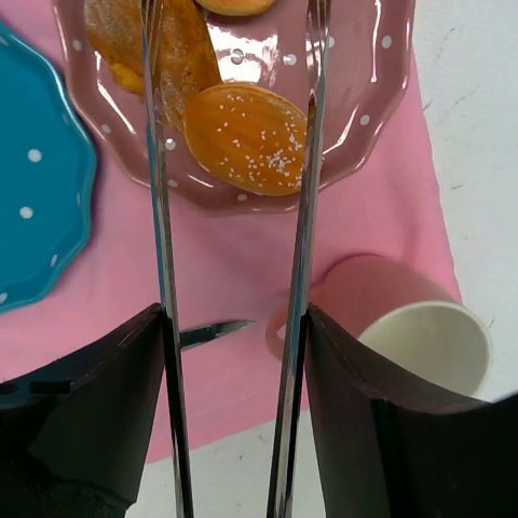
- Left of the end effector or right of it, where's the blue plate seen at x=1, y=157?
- The blue plate seen at x=1, y=157? left.
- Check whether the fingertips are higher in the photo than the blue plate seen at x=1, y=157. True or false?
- False.
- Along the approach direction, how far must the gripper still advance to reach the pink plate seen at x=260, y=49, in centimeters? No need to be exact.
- Approx. 17 cm.
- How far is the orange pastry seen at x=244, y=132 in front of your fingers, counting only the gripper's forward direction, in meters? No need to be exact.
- The orange pastry seen at x=244, y=132 is 0.11 m ahead.
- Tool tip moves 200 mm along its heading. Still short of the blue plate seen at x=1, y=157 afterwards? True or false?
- False
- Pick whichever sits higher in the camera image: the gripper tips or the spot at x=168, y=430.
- The gripper tips are higher in the camera image.
